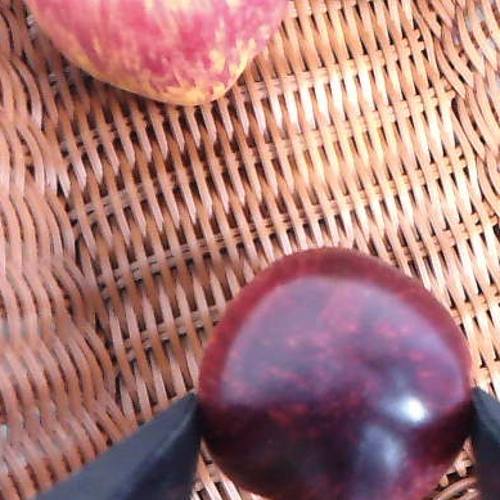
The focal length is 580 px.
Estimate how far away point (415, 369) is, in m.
0.116
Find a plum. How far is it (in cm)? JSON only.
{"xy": [333, 388], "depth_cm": 11.4}
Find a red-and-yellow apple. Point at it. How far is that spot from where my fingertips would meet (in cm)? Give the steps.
Where the fingertips would meet: pixel (340, 407), depth ≈ 12.3 cm
Red-and-yellow apple: pixel (153, 16), depth ≈ 13.3 cm
Ahead = object depth − fingertip depth = 13.3 − 12.3 = 1.0 cm
Right of the fingertips ≈ -4.2 cm
Down from the fingertips ≈ -8.7 cm
Distance = √(ahead² + right² + down²) = √(1.0² + (-4.2)² + (-8.7)²) = 9.7 cm
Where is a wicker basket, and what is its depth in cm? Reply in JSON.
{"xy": [302, 165], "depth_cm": 19.0}
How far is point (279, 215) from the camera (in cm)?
18.7
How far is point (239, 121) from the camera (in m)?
0.190
